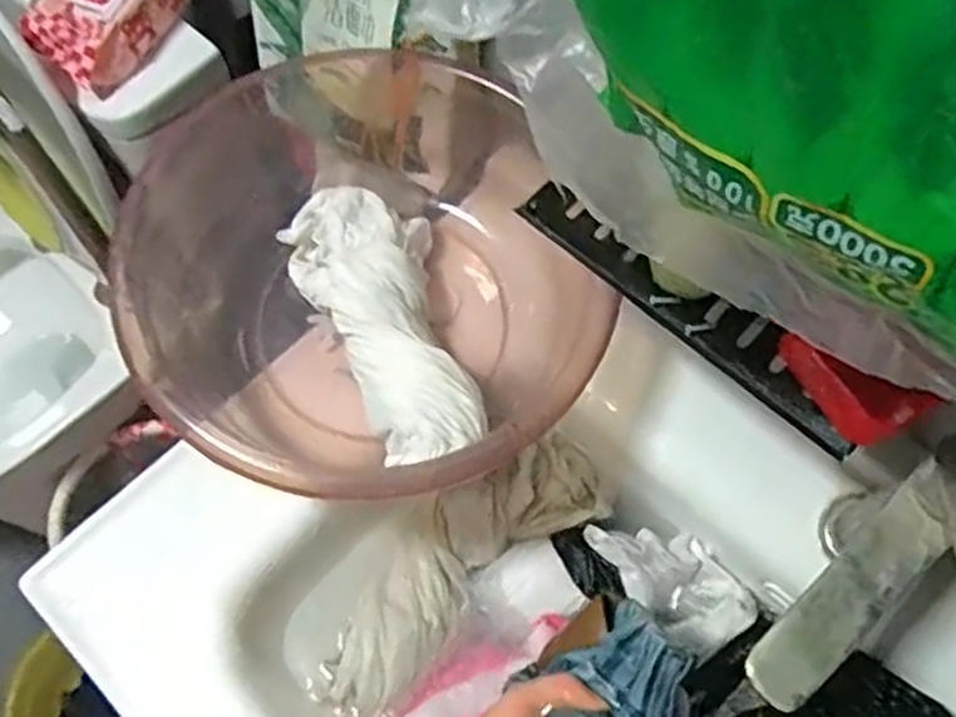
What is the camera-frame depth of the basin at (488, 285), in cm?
62.1
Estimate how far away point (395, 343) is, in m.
0.592
